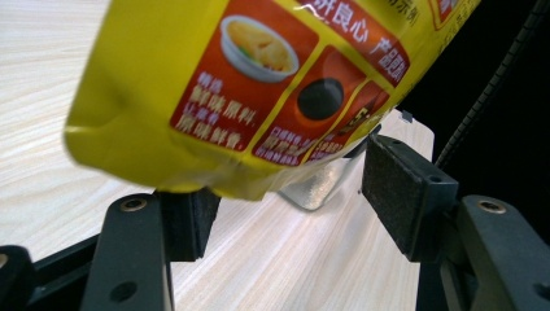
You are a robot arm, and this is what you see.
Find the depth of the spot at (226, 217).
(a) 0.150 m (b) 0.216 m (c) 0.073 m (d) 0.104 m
b
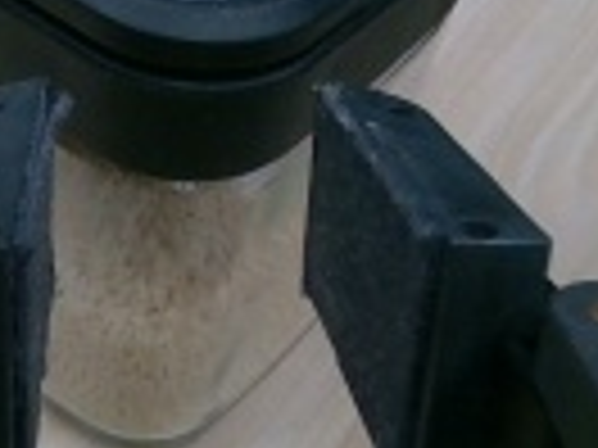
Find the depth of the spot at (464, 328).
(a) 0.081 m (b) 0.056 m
a
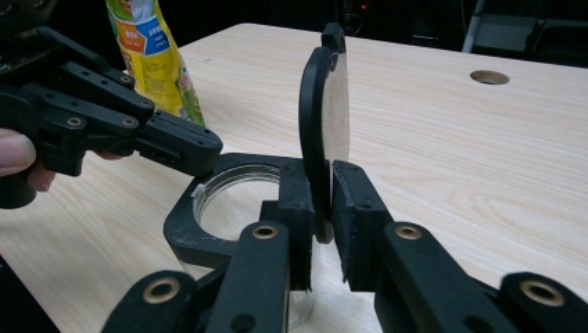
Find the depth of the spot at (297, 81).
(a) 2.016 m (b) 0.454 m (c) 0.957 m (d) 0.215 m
b
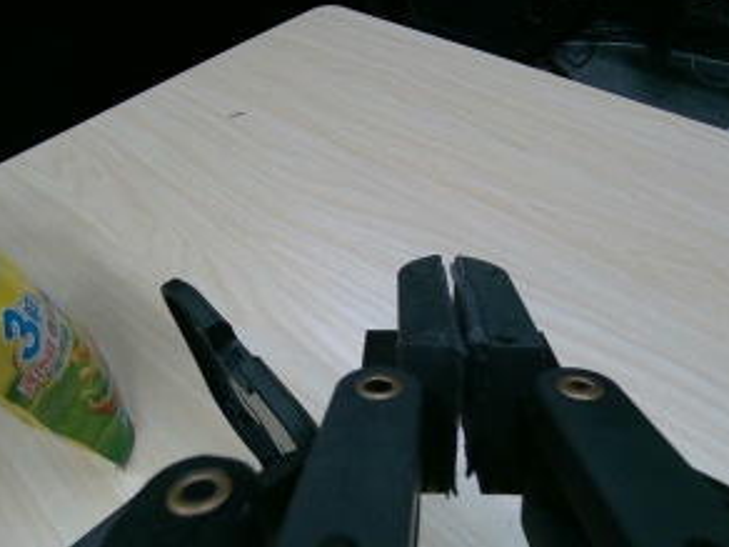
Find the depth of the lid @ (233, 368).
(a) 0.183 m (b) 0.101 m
b
